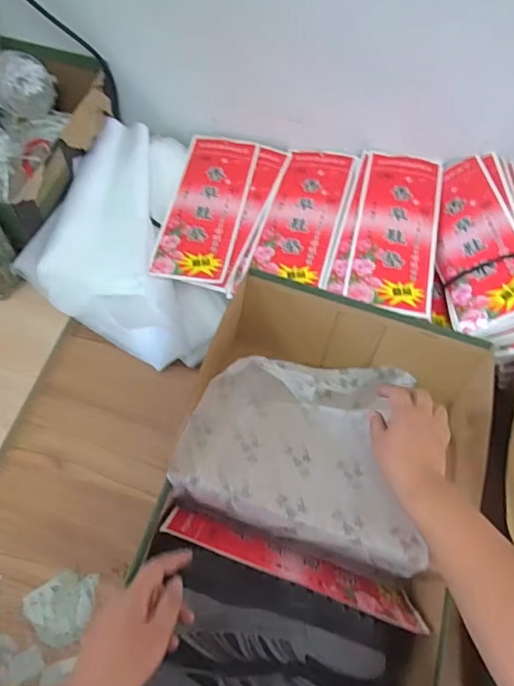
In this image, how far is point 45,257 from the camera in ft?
2.38

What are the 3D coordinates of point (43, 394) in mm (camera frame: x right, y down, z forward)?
(-299, 72, 696)

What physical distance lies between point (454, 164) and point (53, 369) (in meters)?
0.69

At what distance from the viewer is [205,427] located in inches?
23.13

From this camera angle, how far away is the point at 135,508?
2.141ft

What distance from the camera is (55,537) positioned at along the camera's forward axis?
63.0cm

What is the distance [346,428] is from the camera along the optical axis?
605 millimetres

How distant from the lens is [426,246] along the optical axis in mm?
731

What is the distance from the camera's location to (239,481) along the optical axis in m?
0.55

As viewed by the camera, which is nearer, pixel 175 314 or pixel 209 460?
pixel 209 460

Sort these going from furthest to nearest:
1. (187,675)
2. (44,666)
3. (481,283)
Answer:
1. (481,283)
2. (44,666)
3. (187,675)

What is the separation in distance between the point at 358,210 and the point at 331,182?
0.08 m

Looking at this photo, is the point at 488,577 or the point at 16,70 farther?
the point at 16,70

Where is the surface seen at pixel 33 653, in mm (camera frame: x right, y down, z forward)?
(-256, 357, 570)

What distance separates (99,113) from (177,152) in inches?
5.63

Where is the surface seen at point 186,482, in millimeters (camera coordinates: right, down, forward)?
(-77, 153, 543)

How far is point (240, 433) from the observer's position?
1.945 ft

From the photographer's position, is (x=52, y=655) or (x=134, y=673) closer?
(x=134, y=673)

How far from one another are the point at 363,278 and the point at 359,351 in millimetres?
105

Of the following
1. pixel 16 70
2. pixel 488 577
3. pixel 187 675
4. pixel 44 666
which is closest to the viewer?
pixel 488 577

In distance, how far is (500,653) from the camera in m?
0.35

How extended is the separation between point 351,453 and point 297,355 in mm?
172

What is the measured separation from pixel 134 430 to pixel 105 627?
319 mm
